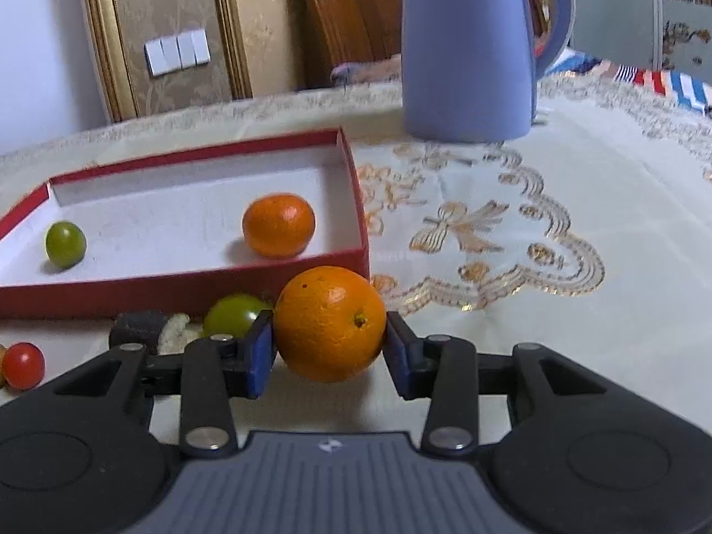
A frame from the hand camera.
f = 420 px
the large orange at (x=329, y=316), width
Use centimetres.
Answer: approx. 3.5 centimeters
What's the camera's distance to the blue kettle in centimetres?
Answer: approx. 36.7 centimeters
